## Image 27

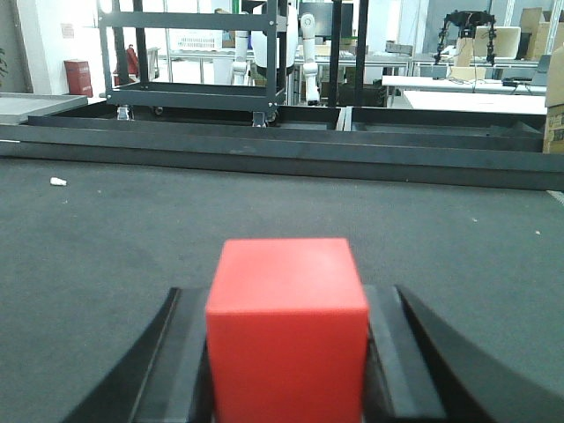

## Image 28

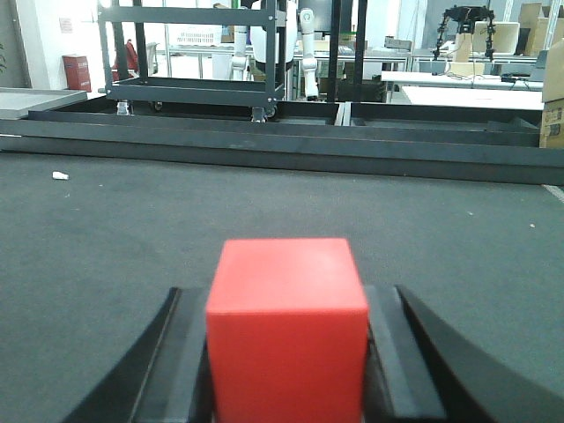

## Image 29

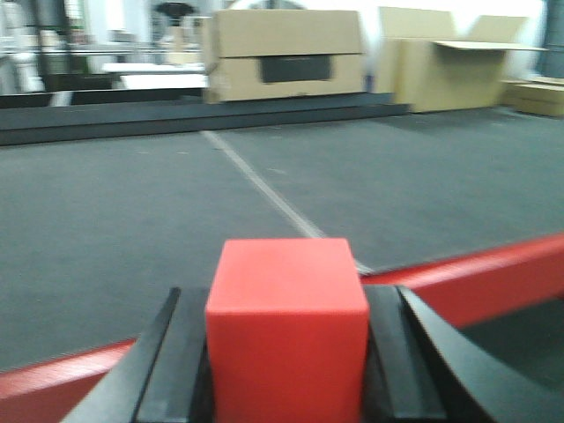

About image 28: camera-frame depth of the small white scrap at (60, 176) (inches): 35.9
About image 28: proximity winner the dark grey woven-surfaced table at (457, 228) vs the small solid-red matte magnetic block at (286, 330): small solid-red matte magnetic block
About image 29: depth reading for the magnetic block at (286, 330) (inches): 3.4
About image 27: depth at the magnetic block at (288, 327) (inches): 3.9
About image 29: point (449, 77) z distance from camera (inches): 64.8
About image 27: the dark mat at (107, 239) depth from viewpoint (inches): 26.9
